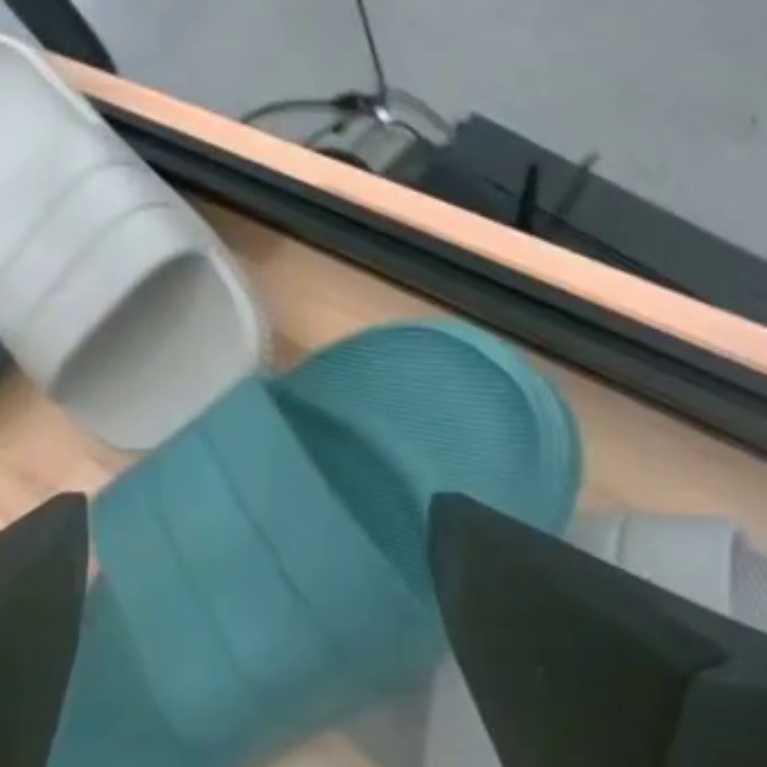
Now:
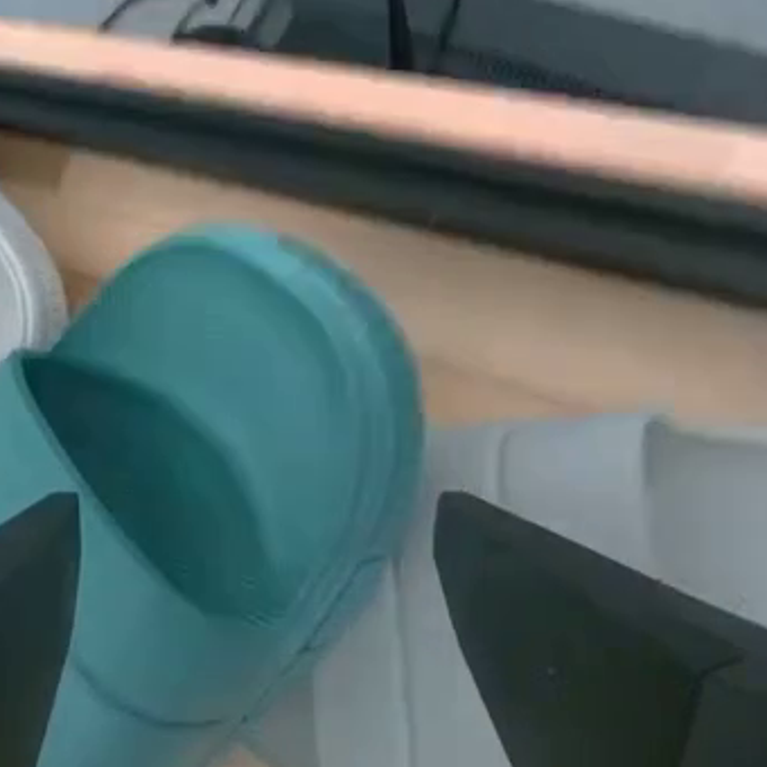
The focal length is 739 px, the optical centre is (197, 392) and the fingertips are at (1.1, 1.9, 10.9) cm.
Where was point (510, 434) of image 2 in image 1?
[628, 517]
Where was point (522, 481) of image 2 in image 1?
[635, 553]
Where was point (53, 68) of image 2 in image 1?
[289, 172]
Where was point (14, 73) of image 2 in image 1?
[260, 168]
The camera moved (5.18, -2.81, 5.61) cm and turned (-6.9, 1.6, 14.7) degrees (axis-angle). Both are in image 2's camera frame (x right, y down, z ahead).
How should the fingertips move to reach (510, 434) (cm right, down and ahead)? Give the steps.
Same point in image 1: (628, 517)
Lens distortion: small
With the camera's turn undone = (628, 517) rotated by (6.9, -1.6, -14.7) degrees = (605, 319)
Shift in y = 319 − 434 = -115 px
Pixels from centre = 319 − 392 = -73 px
Depth = (focal length × move down − pixels from centre × move ahead) / shift = (739 × (-2.81) − (-73) × 5.61) / (-115) = (-2076.59 − (-409.53)) / (-115) = -1667.06 / (-115) = 14.5 cm
Right of the camera = (x − centre x) × depth / focal length = (510 − 197) × 14.5 / 739 = 6.1 cm
Down from the camera = (y − centre y) × depth / focal length = (434 − 392) × 14.5 / 739 = 0.8 cm
Offset = (right, down, depth) − fingertips = (6.1, 0.8, 14.5) − (1.1, 1.9, 10.9) = (5.0, -1.1, 3.6) cm
Between the fingers? no
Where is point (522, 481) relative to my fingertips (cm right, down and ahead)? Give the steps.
Same point in image 1: (635, 553)
Lens distortion: small
With the camera's turn undone = (635, 553) rotated by (6.9, -1.6, -14.7) degrees = (618, 351)
Shift in y = 351 − 481 = -130 px
Pixels from centre = 351 − 392 = -41 px
Depth = (focal length × move down − pixels from centre × move ahead) / shift = (739 × (-2.81) − (-41) × 5.61) / (-130) = (-2076.59 − (-230.01)) / (-130) = -1846.58 / (-130) = 14.2 cm
Right of the camera = (x − centre x) × depth / focal length = (522 − 197) × 14.2 / 739 = 6.2 cm
Down from the camera = (y − centre y) × depth / focal length = (481 − 392) × 14.2 / 739 = 1.7 cm
Offset = (right, down, depth) − fingertips = (6.2, 1.7, 14.2) − (1.1, 1.9, 10.9) = (5.1, -0.2, 3.3) cm
Between the fingers? no
